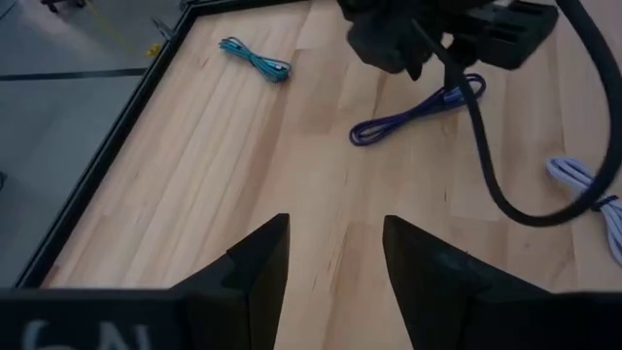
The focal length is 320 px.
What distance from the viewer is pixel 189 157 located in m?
0.436

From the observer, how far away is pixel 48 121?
2.283 meters

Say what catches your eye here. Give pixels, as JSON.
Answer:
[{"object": "white-silver cable", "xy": [583, 185]}, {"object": "teal cable", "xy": [255, 58]}]

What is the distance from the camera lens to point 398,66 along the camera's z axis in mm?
245

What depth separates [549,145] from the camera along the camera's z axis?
0.297 meters

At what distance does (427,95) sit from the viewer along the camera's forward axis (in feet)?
1.197

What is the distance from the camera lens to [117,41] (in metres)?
2.533

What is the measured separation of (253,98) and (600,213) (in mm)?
405

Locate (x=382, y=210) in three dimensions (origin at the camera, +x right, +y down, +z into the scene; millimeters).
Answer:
(69, 33, 316)

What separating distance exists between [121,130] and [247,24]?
0.275m

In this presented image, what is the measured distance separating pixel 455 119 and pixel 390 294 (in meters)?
0.198

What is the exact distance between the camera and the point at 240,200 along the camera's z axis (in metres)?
0.374

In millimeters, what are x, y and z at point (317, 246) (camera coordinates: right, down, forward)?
(4, 69, 319)

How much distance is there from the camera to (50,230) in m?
0.425

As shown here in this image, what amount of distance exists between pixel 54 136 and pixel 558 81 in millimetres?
2759

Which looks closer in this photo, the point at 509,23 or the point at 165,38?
the point at 509,23

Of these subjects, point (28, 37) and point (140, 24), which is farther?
point (28, 37)

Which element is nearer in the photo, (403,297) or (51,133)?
(403,297)
